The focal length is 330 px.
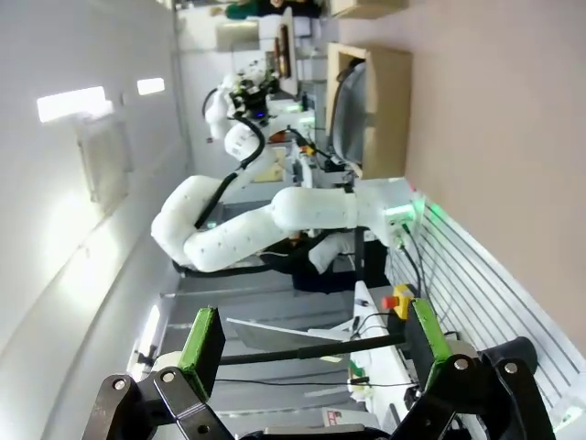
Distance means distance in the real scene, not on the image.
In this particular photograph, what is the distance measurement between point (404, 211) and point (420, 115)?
1.298 ft

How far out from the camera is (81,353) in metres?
2.078

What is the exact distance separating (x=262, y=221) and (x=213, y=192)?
0.717 feet

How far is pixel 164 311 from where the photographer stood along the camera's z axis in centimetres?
354.9

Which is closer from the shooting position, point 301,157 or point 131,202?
point 301,157

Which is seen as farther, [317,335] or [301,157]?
[301,157]

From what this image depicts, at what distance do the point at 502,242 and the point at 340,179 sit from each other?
2.604 m

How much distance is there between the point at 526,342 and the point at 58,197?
2.632 metres

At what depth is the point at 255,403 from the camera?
106.49 inches

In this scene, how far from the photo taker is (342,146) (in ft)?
2.047

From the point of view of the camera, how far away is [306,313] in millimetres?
3523

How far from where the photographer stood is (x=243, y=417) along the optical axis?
2.522 metres

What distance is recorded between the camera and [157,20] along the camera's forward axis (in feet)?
12.437

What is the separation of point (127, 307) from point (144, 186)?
1422 millimetres

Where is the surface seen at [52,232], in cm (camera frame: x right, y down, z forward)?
(-168.6, 3.7, 191.2)

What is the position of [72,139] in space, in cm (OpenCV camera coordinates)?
(-172.9, -68.5, 215.5)

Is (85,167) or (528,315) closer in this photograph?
(528,315)

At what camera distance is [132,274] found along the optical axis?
3.165 m

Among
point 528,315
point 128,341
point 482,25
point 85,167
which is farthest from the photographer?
point 128,341

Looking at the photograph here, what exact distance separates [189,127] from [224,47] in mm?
1505

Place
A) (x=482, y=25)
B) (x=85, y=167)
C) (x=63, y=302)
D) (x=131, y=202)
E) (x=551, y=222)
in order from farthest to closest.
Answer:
(x=131, y=202) → (x=85, y=167) → (x=63, y=302) → (x=482, y=25) → (x=551, y=222)

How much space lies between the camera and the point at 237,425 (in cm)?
245.8

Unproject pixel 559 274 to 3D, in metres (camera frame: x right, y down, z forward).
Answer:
(0.258, 0.046, 0.246)
